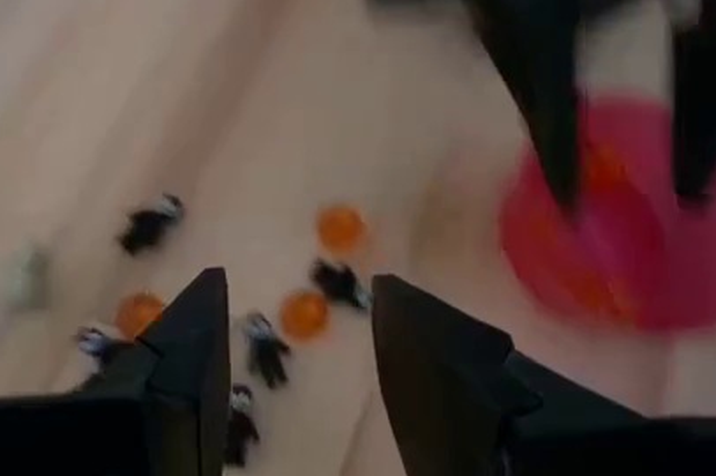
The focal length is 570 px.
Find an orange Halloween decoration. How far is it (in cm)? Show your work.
Pixel: (140, 309)
Endpoints: (118, 329), (155, 296)
Span in the image = √((155 − 118)² + (329 − 296)²) = 50 px
Physical span ≈ 2.2 cm
Depth = focal length × physical span ÷ span in the image = 570 × 2.2 ÷ 50 = 25.1 cm
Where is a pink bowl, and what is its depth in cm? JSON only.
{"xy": [653, 268], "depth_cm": 29.8}
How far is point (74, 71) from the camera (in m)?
0.312
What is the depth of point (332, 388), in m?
0.267
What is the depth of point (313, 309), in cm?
27.6
